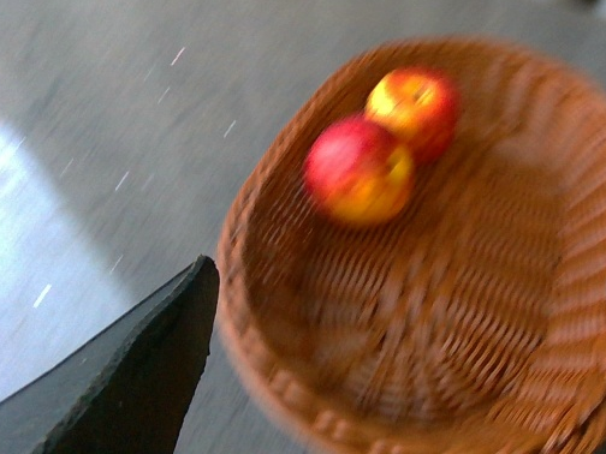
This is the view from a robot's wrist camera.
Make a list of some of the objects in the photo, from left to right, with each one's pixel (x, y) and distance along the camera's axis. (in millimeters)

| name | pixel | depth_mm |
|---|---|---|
| red yellow apple | [357, 172] | 284 |
| red yellow apple | [419, 105] | 338 |

